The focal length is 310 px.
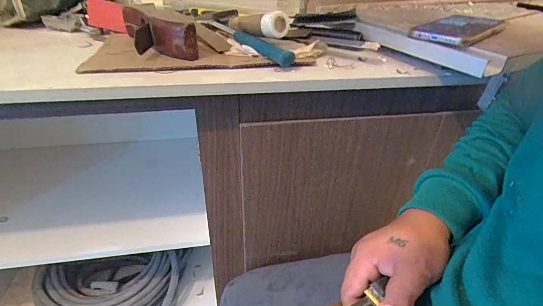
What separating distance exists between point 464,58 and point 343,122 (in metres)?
0.169

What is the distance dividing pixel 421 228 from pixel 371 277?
2.67 inches

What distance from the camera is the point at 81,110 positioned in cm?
40.7

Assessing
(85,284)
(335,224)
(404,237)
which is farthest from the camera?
(85,284)

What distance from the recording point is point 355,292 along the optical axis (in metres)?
0.305

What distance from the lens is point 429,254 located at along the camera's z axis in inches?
11.14

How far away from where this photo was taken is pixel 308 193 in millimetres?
522

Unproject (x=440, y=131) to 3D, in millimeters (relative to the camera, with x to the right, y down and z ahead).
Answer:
(268, -35, 498)

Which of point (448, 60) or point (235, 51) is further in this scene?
point (235, 51)

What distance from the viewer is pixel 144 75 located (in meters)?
0.413

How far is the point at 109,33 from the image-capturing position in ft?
1.838

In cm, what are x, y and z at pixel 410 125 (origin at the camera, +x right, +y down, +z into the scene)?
(21.5, -4.2, 48.3)

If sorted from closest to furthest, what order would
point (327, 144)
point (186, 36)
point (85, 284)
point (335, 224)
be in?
point (186, 36), point (327, 144), point (335, 224), point (85, 284)

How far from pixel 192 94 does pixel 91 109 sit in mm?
138

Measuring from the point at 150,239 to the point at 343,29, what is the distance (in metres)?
0.573

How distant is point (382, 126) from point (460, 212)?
18.8 centimetres

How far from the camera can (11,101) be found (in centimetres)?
35.9

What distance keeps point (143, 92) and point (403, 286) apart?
0.341m

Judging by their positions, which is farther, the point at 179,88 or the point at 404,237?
the point at 179,88

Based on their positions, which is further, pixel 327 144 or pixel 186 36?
pixel 327 144

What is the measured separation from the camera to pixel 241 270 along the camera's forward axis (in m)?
0.617

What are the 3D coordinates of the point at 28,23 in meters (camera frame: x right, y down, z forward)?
(-0.494, -0.263, 0.637)

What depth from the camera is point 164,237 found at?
695 mm
